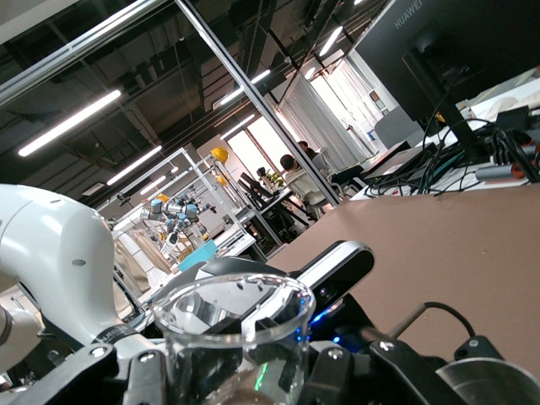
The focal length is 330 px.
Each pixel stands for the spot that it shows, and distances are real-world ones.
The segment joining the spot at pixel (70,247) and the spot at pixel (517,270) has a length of 54.0 centimeters.
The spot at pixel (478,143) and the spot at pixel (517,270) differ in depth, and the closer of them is the spot at pixel (517,270).
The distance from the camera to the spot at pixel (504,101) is 105.5 centimeters.
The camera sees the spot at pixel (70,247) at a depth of 36.7 centimeters.
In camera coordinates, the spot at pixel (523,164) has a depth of 57.4 centimeters.
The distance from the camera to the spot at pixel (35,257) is 36.1 centimeters.
